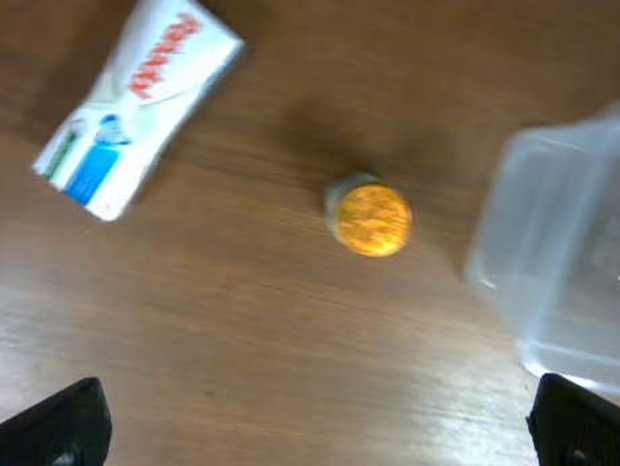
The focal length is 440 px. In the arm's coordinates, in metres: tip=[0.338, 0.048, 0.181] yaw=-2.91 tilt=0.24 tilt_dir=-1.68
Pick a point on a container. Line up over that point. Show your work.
Container: at (613, 256)
Where the gripper would land: (299, 229)
Gap right in the picture ≈ 0.223 m
Gap up in the picture ≈ -0.023 m
Picture right, in the arm's axes = (cos(yaw), sin(yaw)) = (cos(-2.91), sin(-2.91)) = (-0.973, -0.230)
Picture up, in the arm's axes = (-sin(yaw), cos(yaw)) = (0.230, -0.973)
Move = gap right × picture right + gap up × picture up = 0.223 × (-0.973, -0.230) + (-0.023) × (0.230, -0.973) = (-0.222, -0.029) m
Goal = tip + move = (0.338, 0.048) + (-0.222, -0.029) = (0.116, 0.019) m
Distance to move = √((-0.222)² + (-0.029)²) = 0.224 m
Lined up before the move (within 0.02 m)? 0.224 ≥ 0.02, so no
